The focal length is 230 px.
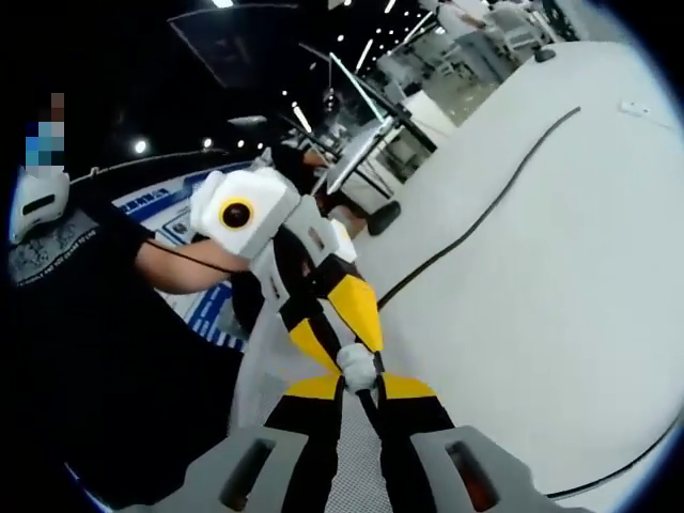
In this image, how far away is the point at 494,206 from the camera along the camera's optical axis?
26.6 centimetres

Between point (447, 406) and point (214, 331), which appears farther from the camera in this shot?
point (214, 331)

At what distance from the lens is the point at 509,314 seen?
7.01 inches

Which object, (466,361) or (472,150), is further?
(472,150)

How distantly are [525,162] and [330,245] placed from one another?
1.076 feet

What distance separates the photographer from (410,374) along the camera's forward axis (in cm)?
23.2

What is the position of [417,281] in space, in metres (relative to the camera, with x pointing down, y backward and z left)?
(0.022, -0.322, -0.096)

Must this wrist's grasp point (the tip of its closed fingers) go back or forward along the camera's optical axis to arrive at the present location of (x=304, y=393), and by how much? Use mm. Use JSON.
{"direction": "back", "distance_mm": 44}

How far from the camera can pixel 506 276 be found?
20.4 cm

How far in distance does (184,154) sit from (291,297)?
11.072 ft

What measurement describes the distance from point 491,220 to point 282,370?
34.3 centimetres

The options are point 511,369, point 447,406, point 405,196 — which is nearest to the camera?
point 511,369

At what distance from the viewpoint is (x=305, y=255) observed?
0.170 m

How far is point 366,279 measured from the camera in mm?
445

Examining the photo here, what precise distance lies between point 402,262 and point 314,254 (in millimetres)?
244

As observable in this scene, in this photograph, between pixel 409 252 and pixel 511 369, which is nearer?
pixel 511 369

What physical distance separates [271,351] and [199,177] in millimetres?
2985

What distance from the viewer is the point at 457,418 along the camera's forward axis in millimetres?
156

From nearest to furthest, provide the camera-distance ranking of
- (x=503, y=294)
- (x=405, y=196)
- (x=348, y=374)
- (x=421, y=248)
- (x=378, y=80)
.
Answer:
(x=348, y=374) < (x=503, y=294) < (x=421, y=248) < (x=405, y=196) < (x=378, y=80)

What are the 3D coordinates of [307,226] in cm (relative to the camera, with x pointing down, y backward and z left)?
(-3.0, -16.6, 3.4)

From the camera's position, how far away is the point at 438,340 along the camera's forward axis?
0.233 m

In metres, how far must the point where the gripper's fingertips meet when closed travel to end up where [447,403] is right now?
0.123

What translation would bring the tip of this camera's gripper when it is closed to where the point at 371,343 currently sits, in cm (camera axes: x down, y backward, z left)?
(-1.5, -0.7, -0.8)

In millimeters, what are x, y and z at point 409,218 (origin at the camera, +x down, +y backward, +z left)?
(-97, -442, -117)

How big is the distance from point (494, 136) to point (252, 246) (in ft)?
1.585

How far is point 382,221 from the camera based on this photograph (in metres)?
0.488

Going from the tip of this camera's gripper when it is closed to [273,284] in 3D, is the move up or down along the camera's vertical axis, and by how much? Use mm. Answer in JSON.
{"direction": "up", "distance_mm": 47}
